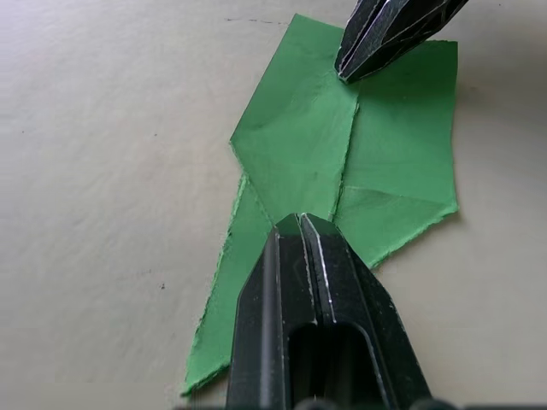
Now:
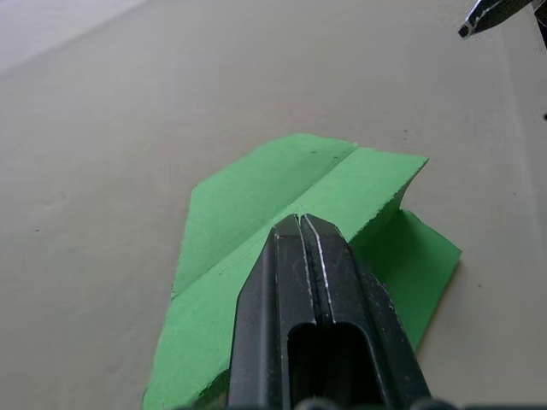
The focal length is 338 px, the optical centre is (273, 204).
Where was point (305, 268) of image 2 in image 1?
on the gripper
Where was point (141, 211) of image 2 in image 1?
[80, 88]
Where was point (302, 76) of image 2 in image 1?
out of view
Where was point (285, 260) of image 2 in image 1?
on the gripper
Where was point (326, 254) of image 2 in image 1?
on the gripper
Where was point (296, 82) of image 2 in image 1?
out of view
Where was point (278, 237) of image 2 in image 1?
on the gripper
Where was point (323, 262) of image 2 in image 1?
on the gripper
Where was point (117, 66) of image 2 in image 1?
out of view
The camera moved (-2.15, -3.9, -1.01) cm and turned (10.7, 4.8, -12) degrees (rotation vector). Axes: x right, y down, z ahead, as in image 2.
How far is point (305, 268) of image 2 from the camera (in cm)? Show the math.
Match in image 1: it moves with the camera, so can't triangulate
Depth ≈ 6.7 cm
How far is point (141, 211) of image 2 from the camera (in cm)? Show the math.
Match in image 1: (80, 88)
Lens distortion: small
With the camera's turn undone = (80, 88) rotated by (-10.7, -4.8, 12) degrees = (75, 111)
Shift in y = 111 - 211 = -100 px
Pixels from centre = 111 - 204 = -93 px
Depth = (focal length × move down - pixels from centre × move ahead) / shift = (338 × (-3.9) - (-93) × (-1.01)) / (-100) = (-1318.2 - 93.93) / (-100) = -1412.13 / (-100) = 14.1 cm
